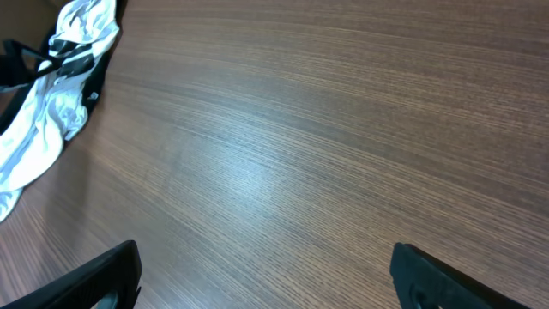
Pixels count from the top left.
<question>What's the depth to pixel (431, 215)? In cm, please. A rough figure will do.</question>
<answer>~23 centimeters</answer>
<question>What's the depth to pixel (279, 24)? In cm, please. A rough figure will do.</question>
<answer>~37 centimeters</answer>
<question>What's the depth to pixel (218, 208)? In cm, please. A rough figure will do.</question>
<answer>~31 centimeters</answer>
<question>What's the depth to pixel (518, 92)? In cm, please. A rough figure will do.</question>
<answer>~23 centimeters</answer>
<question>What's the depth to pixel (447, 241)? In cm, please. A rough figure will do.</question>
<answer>~22 centimeters</answer>
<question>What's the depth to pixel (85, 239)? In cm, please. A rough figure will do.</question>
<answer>~38 centimeters</answer>
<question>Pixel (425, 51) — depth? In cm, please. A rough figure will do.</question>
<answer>~28 centimeters</answer>
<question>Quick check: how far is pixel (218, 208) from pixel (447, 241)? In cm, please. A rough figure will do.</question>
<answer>~22 centimeters</answer>
